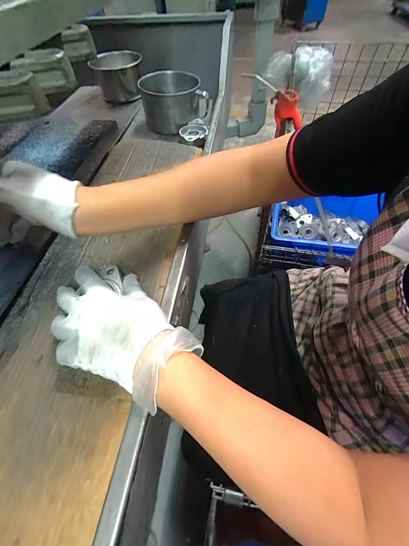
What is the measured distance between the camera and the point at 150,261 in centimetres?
34.8

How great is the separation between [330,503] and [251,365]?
15.78 inches

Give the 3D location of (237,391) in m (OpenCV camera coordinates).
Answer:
(0.032, 0.113, 0.228)

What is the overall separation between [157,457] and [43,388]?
162mm

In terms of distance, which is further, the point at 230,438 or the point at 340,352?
the point at 340,352

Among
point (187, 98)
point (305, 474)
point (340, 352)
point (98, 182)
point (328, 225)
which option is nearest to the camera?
point (305, 474)

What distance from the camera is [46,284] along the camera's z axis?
0.32 m

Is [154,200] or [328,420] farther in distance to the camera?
[328,420]

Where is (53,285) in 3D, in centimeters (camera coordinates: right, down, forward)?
(-20.1, 1.7, 31.8)

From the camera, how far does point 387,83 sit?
23.0 cm

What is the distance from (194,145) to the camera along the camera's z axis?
524 mm

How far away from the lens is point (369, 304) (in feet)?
0.78

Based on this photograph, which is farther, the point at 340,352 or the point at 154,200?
the point at 340,352

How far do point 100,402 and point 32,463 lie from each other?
7.3cm

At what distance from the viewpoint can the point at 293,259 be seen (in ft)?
2.82

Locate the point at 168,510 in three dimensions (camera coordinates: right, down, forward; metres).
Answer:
(-0.123, 0.816, 0.823)

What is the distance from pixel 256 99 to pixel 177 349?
1174mm

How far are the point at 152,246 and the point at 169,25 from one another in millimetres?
849

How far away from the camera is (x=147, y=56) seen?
2.875 ft

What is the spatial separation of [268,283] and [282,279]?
0.04m

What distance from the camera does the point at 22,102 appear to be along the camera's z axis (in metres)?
0.20

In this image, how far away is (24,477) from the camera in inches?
8.69

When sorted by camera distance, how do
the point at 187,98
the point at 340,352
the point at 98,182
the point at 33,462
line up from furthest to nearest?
the point at 187,98 → the point at 98,182 → the point at 340,352 → the point at 33,462
